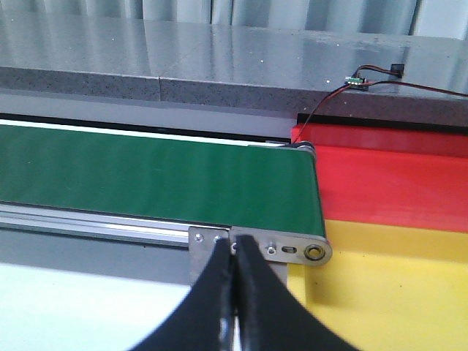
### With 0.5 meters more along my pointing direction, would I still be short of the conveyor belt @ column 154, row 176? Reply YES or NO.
NO

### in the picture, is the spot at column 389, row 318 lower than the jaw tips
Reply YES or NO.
YES

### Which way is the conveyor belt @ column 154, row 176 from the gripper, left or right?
left

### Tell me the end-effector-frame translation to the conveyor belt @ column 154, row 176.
0.080 meters left, then 0.062 meters down, then 0.229 meters forward

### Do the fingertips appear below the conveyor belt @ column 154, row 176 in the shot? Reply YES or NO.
YES

